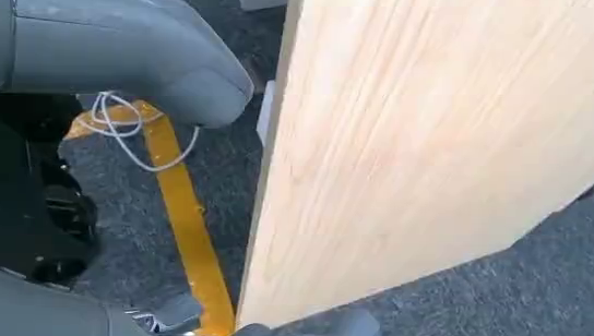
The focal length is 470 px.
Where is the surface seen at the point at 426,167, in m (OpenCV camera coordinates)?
(0.130, 0.001, 0.497)

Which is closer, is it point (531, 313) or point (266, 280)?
point (266, 280)

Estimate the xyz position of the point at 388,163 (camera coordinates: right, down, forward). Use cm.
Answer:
(8.4, -0.4, 45.4)

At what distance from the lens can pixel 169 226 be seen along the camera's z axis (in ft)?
2.709

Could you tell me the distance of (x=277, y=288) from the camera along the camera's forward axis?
2.048 feet

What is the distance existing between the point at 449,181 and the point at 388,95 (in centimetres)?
23.5

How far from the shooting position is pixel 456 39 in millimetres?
341

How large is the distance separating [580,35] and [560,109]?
0.125 meters

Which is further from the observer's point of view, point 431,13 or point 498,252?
point 498,252

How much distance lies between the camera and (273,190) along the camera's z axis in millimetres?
404

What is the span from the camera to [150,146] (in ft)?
2.953

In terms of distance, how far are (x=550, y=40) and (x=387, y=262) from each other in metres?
0.416

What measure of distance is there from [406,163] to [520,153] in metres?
0.186

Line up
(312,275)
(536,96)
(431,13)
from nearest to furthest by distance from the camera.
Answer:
(431,13)
(536,96)
(312,275)

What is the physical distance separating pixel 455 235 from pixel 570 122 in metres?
0.261

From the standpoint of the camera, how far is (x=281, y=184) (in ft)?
1.324

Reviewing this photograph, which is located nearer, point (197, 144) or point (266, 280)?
point (266, 280)

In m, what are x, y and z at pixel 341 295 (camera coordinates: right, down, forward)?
(0.072, 0.212, 0.781)

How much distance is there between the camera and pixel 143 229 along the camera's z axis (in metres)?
0.806

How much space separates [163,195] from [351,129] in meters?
0.560

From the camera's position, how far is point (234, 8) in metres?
1.186

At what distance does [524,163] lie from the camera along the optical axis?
0.611 meters

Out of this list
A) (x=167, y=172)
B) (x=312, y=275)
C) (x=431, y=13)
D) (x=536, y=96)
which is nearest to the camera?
(x=431, y=13)
